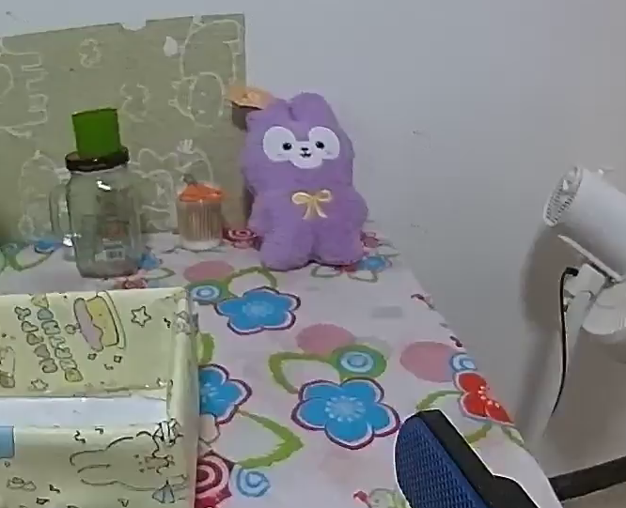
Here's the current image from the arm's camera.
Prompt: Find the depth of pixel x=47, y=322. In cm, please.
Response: 38 cm

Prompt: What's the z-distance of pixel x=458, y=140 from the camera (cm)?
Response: 80 cm

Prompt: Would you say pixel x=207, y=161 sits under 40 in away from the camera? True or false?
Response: true

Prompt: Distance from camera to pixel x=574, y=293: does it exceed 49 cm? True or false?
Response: true

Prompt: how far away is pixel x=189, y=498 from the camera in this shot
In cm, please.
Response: 28 cm

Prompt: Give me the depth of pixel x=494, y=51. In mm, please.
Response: 760 mm

